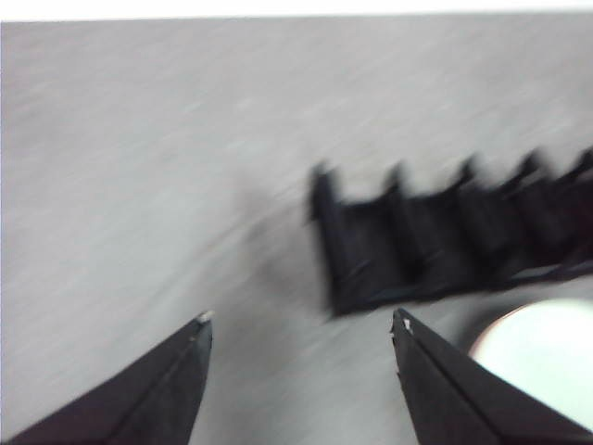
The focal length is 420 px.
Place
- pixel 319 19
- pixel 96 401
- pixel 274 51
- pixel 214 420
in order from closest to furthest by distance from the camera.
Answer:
1. pixel 96 401
2. pixel 214 420
3. pixel 274 51
4. pixel 319 19

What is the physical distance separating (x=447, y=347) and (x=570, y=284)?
1.320ft

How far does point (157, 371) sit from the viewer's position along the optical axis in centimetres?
8.9

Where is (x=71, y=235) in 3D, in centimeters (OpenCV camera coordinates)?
(-22.6, 1.2, 41.2)

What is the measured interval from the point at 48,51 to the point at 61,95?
0.334ft

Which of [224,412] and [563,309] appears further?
[563,309]

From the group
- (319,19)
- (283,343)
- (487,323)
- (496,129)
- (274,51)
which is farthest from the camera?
(319,19)

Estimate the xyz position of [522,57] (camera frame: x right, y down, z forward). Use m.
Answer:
(0.336, -0.255, 0.650)

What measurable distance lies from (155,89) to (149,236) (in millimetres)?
229

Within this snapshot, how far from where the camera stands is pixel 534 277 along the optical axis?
1.334 ft

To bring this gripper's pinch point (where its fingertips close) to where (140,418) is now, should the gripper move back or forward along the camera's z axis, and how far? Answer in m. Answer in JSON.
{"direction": "back", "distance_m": 0.043}

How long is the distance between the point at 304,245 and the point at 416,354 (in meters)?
0.329

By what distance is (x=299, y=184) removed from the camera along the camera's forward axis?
472mm

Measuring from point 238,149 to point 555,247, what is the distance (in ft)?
1.152

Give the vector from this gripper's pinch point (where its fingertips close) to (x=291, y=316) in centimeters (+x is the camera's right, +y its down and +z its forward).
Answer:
(-1.2, 5.5, 25.9)

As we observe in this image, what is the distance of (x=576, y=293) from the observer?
41.8cm

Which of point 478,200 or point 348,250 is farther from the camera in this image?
point 478,200

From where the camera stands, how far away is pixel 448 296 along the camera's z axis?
40.2 centimetres

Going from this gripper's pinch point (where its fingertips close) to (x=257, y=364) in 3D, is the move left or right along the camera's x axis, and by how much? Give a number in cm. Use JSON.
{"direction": "left", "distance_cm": 4.0}

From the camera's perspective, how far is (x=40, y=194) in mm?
438

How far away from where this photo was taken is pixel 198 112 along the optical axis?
527 mm

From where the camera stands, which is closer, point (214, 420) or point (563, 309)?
point (214, 420)

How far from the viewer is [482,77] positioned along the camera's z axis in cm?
61.4

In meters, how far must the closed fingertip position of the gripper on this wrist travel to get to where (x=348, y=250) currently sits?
0.213

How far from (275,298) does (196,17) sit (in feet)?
1.593

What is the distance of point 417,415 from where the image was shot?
0.341 ft

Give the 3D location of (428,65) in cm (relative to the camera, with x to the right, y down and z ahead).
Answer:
(18.3, -23.2, 62.1)
